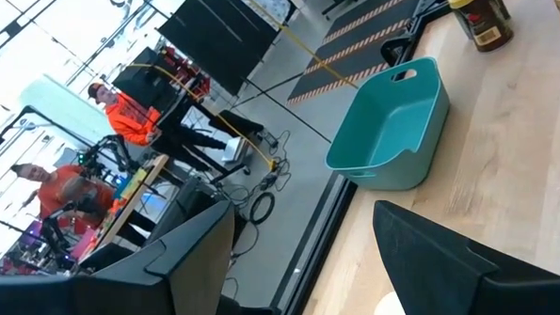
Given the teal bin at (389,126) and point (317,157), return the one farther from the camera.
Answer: Point (317,157) is deeper.
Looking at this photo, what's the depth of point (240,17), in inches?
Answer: Looks like 199.0 inches.
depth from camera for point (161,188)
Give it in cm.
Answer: About 287.7 centimeters from the camera.
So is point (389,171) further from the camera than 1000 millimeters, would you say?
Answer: No
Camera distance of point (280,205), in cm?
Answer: Around 233.0 centimeters.
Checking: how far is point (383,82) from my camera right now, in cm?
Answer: Roughly 53.4 centimeters from the viewpoint.
